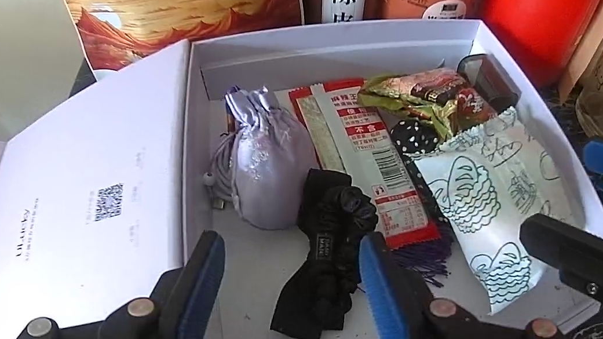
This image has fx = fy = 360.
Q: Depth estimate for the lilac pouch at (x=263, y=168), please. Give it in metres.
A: 0.180
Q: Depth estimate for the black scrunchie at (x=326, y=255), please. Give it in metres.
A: 0.178
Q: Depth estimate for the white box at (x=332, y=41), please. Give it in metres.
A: 0.249
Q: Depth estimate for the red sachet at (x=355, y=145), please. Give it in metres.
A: 0.231
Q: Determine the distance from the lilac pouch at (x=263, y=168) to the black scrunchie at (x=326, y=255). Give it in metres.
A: 0.056
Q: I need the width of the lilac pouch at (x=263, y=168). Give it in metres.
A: 0.046
